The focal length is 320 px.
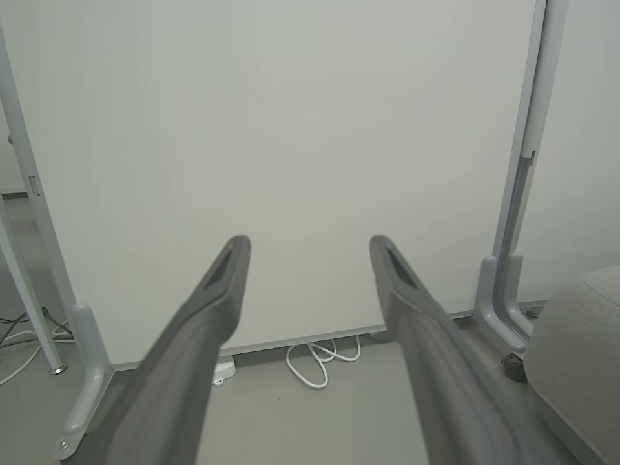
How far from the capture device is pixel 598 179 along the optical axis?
2.499 ft

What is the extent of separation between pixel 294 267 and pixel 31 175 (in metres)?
0.522

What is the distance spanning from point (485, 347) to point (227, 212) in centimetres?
74.0

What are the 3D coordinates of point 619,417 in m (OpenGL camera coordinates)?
(0.433, -0.261, -0.410)

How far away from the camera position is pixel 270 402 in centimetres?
71.3

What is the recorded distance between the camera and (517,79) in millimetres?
637

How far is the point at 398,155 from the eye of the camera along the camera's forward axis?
657 millimetres

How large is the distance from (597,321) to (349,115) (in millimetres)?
537

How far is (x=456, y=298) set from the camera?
82.9 cm

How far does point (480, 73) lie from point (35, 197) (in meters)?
0.898

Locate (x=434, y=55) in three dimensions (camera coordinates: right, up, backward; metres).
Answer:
(0.244, 0.348, -0.592)

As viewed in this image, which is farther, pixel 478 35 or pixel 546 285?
pixel 546 285

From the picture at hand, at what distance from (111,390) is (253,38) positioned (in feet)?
2.647

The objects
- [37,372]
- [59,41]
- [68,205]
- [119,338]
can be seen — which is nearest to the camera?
[59,41]

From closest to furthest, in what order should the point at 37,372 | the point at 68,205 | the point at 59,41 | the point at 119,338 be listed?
1. the point at 59,41
2. the point at 68,205
3. the point at 119,338
4. the point at 37,372

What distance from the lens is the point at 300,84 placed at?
22.64 inches

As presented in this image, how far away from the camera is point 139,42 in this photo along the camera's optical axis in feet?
1.680

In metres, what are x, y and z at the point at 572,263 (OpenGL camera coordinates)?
(0.746, -0.088, -0.856)

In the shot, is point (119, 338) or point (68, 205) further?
point (119, 338)

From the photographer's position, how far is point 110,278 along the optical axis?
0.653 meters

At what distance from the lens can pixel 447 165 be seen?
68.3 centimetres

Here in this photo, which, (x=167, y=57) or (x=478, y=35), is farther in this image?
(x=478, y=35)

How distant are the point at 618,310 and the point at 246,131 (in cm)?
66.9
